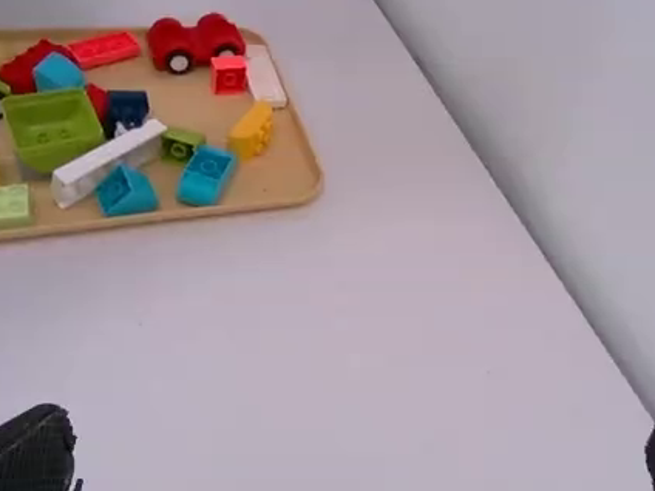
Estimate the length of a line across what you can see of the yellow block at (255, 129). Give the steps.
True size: about 5.1 cm
Opposite edges: (234, 152), (272, 113)
Size in the image = sqrt((272 - 234)^2 + (152 - 113)^2) = 54 px
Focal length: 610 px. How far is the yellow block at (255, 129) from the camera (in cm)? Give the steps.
Depth = focal length * true size / size in the image = 610 * 5.1 / 54 = 57.6 cm
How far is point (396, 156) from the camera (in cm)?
60.4
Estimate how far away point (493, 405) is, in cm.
43.7
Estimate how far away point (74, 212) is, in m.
0.471
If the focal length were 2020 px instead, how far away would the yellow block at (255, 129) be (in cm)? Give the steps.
Depth = focal length * true size / size in the image = 2020 * 5.1 / 54 = 190.8 cm
